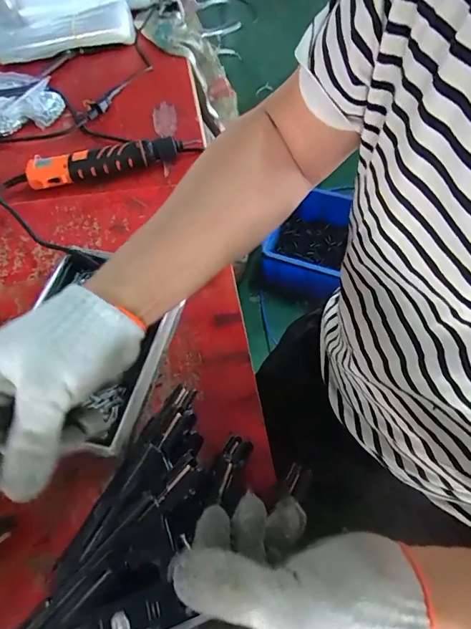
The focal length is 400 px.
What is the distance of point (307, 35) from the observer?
1.013 feet

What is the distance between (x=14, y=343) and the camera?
25.5cm

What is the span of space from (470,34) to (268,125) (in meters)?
0.185

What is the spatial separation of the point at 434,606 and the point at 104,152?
2.083ft

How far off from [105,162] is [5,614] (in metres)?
0.556

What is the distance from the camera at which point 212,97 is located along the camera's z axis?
1.010 meters

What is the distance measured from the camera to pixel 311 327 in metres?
0.545

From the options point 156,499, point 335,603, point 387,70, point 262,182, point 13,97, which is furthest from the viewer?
point 13,97

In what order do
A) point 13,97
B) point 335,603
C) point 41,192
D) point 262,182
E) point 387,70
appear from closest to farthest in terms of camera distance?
1. point 335,603
2. point 387,70
3. point 262,182
4. point 41,192
5. point 13,97

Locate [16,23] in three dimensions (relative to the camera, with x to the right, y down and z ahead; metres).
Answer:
(-0.422, -0.560, 0.780)

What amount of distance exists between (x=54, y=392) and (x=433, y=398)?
0.838ft

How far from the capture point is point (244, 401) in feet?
1.456

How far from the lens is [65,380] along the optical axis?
0.249 m

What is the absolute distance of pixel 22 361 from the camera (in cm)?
24.4

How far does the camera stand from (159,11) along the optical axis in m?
0.880

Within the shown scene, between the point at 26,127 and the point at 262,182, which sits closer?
the point at 262,182

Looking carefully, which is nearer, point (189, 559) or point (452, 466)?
point (189, 559)

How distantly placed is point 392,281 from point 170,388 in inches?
10.34

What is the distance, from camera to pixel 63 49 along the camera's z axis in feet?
2.585

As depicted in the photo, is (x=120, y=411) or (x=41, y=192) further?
(x=41, y=192)

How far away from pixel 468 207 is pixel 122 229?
0.462 m

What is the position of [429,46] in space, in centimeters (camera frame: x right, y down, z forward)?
(10.5, -14.4, 21.8)

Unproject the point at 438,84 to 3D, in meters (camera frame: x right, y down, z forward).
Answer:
(0.109, -0.124, 0.217)
